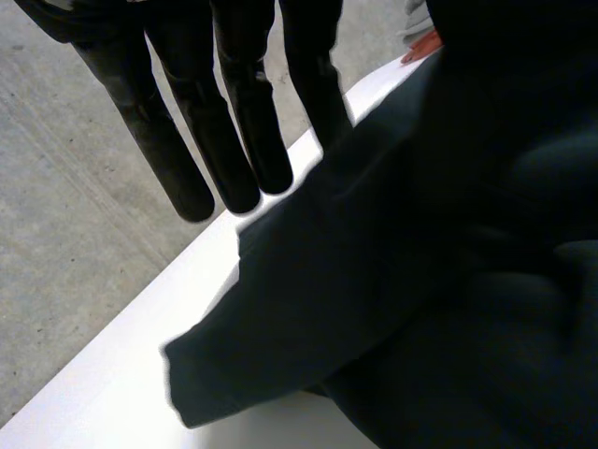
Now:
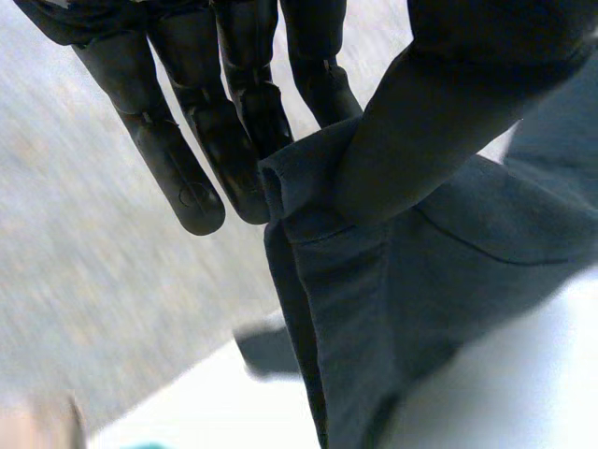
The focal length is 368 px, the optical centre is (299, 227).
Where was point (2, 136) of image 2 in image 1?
out of view
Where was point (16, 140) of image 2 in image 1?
out of view
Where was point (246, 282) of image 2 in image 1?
[85, 255]
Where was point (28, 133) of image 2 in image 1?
out of view
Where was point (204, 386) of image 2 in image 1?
[44, 408]
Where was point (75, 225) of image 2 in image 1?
out of view
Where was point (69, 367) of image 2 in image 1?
out of view
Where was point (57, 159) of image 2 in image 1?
out of view
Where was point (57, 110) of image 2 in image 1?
out of view
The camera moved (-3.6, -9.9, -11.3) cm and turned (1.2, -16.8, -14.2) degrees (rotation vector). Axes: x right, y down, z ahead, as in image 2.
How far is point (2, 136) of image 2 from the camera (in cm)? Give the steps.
Same point in image 1: out of view, so can't triangulate
Depth ≈ 48.7 cm
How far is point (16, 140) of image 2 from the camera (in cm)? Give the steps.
Same point in image 1: out of view, so can't triangulate
Depth ≈ 49.3 cm
